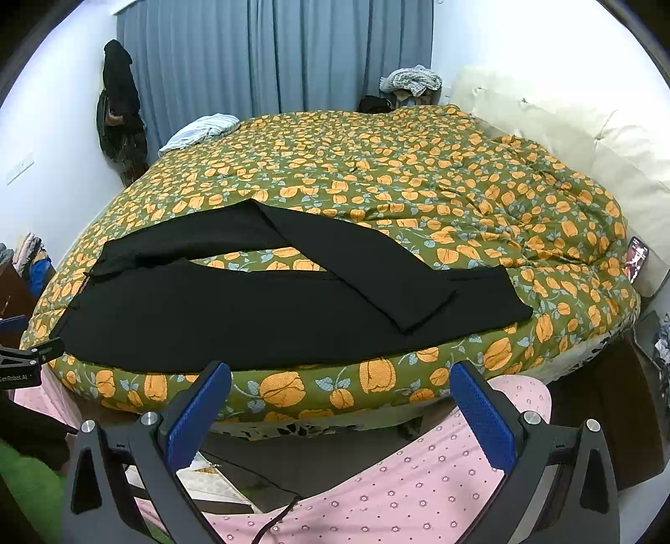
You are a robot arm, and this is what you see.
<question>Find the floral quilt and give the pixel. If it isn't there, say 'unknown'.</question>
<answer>(418, 184)</answer>
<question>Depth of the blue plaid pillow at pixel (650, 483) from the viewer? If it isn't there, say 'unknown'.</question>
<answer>unknown</answer>
